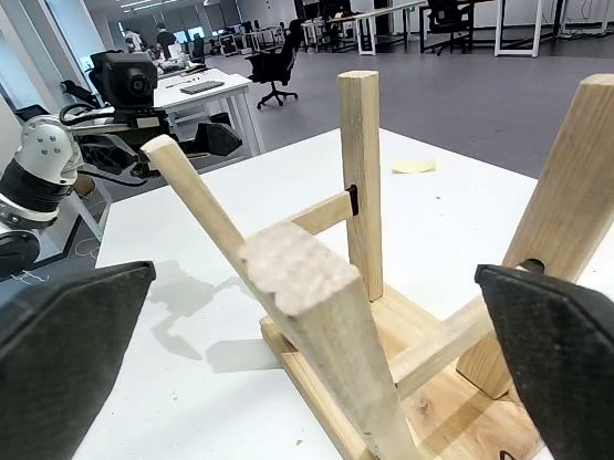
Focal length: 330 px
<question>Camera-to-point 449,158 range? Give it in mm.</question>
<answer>657</answer>
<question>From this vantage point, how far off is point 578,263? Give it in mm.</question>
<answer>162</answer>
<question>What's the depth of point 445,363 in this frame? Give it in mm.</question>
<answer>158</answer>
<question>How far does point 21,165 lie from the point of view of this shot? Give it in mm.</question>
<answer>386</answer>
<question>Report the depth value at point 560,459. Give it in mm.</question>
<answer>63</answer>
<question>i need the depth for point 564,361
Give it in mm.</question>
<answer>63</answer>
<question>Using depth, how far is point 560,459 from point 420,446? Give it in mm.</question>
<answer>196</answer>
